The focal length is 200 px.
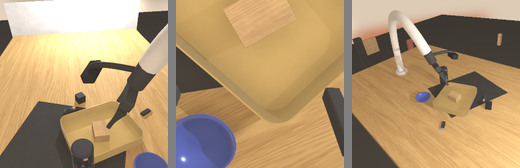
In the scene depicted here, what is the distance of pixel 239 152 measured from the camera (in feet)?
1.01

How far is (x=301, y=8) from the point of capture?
232 mm

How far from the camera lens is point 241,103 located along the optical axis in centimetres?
27.7

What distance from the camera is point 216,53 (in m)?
0.24

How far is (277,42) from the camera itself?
24.6 cm

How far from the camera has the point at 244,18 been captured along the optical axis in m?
0.20

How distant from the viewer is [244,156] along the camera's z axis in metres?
0.31

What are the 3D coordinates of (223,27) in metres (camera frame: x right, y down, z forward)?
(-0.043, -0.068, 0.230)

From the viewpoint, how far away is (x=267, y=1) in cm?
19.5

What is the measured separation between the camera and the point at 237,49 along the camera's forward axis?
243mm
